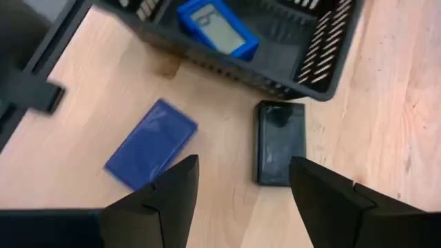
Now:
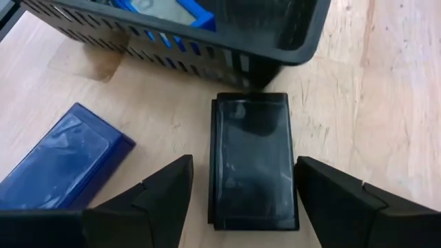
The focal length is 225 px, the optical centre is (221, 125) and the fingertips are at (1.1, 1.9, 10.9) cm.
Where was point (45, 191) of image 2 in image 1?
[149, 160]
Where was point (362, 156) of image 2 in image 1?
[343, 146]
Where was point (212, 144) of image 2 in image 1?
[255, 134]
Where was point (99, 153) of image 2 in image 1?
[183, 136]
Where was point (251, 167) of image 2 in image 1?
[281, 150]
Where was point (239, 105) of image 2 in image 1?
[275, 110]
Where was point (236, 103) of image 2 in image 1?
[273, 108]
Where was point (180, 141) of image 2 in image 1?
[229, 129]
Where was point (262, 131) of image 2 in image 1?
[287, 128]
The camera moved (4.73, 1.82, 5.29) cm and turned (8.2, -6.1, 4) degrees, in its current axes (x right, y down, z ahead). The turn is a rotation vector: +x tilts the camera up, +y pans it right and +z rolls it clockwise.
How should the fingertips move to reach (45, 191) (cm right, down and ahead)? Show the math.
Match in image 1: (149, 160)
Lens distortion: small
With the camera's turn undone = (149, 160) rotated by (-8.2, 6.1, -4) degrees = (176, 197)
Parallax in x = 176 - 45 = 131 px
Pixels from centre = 176 - 221 = -45 px
Depth = (focal length * move right - pixels from centre * move ahead) / parallax = (225 * 4.73 - (-45) * 5.29) / 131 = (1064.25 - (-238.05)) / 131 = 1302.3 / 131 = 9.9 cm
Right of the camera ~ -7.9 cm
Down from the camera ~ 3.0 cm
From the fingertips = (right, down, depth) - fingertips = (-7.9, 3.0, 9.9) - (1.1, 1.9, 10.9) = (-9.0, 1.1, -1.0) cm
Would closing now pinch that exact spot? no
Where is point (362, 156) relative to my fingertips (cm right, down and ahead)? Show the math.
Match in image 1: (343, 146)
Lens distortion: small
With the camera's turn undone = (343, 146) rotated by (-8.2, 6.1, -4) degrees = (382, 171)
Parallax in x = 382 - 362 = 20 px
Pixels from centre = 382 - 221 = 161 px
Depth = (focal length * move right - pixels from centre * move ahead) / parallax = (225 * 4.73 - 161 * 5.29) / 20 = (1064.25 - 851.69) / 20 = 212.56 / 20 = 10.6 cm
Right of the camera = (x - centre x) * depth / focal length = (362 - 221) * 10.6 / 225 = 6.6 cm
Down from the camera = (y - centre y) * depth / focal length = (156 - 125) * 10.6 / 225 = 1.5 cm
From the fingertips = (right, down, depth) - fingertips = (6.6, 1.5, 10.6) - (1.1, 1.9, 10.9) = (5.5, -0.4, -0.3) cm
Would closing now pinch that exact spot? no
